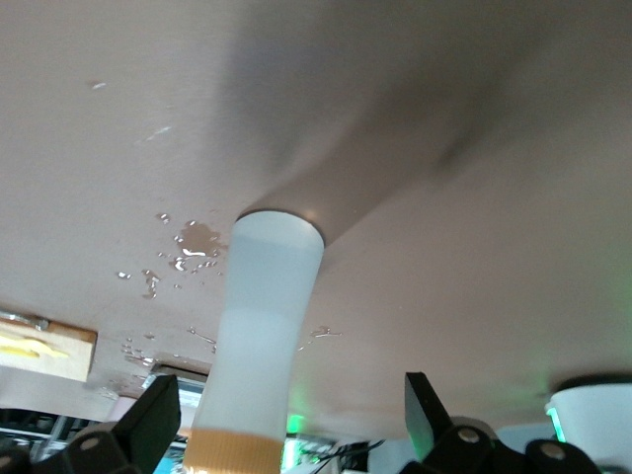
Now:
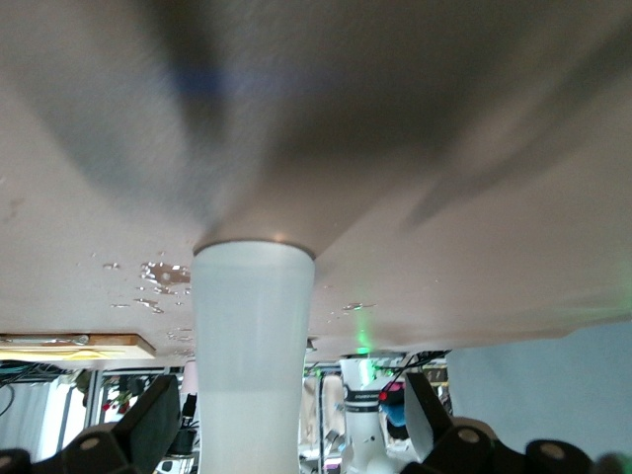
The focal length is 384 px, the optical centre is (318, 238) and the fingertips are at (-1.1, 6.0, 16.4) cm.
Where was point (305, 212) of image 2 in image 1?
[341, 193]
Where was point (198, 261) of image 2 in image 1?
[243, 221]
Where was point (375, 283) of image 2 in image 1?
[353, 298]
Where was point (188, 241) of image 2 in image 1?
[243, 201]
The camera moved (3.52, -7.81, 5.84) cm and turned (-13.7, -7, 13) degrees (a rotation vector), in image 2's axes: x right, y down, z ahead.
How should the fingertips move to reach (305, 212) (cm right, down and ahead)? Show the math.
Same point in image 1: (341, 193)
Lens distortion: small
Without the rotation = (341, 193) rotated by (13.7, 7, -13) degrees = (369, 85)
Disparity in y = 85 - 212 = -127 px
Pixels from centre = 85 - 238 = -153 px
Depth = (focal length * move down - pixels from centre * move ahead) / disparity = (384 * (-7.81) - (-153) * 5.84) / (-127) = (-2999.04 - (-893.52)) / (-127) = -2105.52 / (-127) = 16.6 cm
Right of the camera = (x - centre x) * depth / focal length = (305 - 318) * 16.6 / 384 = -0.6 cm
Down from the camera = (y - centre y) * depth / focal length = (212 - 238) * 16.6 / 384 = -1.1 cm
Offset = (right, down, depth) - fingertips = (-0.6, -1.1, 16.6) - (-1.1, 6.0, 16.4) = (0.5, -7.1, 0.2) cm
Would closing now pinch that exact spot? no
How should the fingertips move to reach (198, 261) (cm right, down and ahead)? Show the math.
Same point in image 1: (243, 221)
Lens distortion: small
Without the rotation = (243, 221) rotated by (13.7, 7, -13) degrees = (276, 141)
Disparity in y = 141 - 261 = -120 px
Pixels from centre = 141 - 238 = -97 px
Depth = (focal length * move down - pixels from centre * move ahead) / disparity = (384 * (-7.81) - (-97) * 5.84) / (-120) = (-2999.04 - (-566.48)) / (-120) = -2432.56 / (-120) = 20.3 cm
Right of the camera = (x - centre x) * depth / focal length = (198 - 318) * 20.3 / 384 = -6.3 cm
Down from the camera = (y - centre y) * depth / focal length = (261 - 238) * 20.3 / 384 = 1.2 cm
Offset = (right, down, depth) - fingertips = (-6.3, 1.2, 20.3) - (-1.1, 6.0, 16.4) = (-5.2, -4.8, 3.9) cm
Would closing now pinch that exact spot? no
